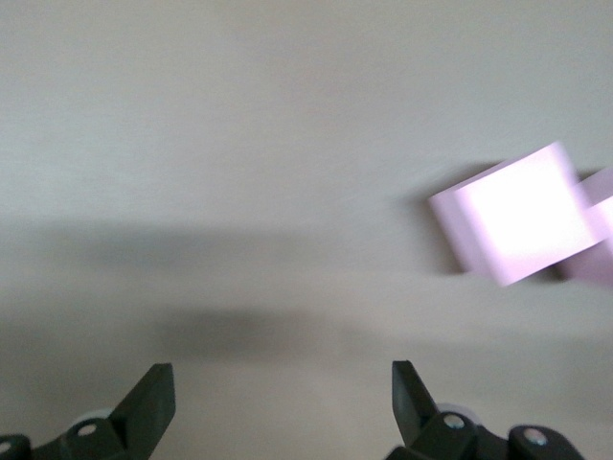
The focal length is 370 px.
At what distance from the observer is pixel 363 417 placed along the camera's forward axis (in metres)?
0.28

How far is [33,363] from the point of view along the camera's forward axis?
0.29 metres

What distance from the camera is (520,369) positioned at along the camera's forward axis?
0.879 feet

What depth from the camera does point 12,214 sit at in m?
0.28

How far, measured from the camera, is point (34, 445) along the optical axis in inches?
11.25

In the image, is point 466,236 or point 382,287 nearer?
point 466,236

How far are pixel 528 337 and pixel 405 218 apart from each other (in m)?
0.12

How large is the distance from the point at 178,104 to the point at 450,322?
25.6 cm

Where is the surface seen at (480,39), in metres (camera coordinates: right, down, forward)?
(0.122, -0.137, 0.262)

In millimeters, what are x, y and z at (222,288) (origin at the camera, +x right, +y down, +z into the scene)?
(-64, 43, 277)

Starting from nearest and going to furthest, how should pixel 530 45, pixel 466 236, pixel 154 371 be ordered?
pixel 154 371
pixel 466 236
pixel 530 45

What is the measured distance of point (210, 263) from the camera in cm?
27.7

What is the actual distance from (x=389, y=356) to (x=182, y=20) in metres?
0.29

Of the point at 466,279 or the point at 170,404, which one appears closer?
the point at 170,404

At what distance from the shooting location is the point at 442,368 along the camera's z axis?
0.27m

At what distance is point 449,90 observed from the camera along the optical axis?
264mm

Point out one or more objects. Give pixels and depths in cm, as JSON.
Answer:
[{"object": "pink blocks", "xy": [523, 215], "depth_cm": 21.1}]

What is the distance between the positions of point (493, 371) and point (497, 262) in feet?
0.34
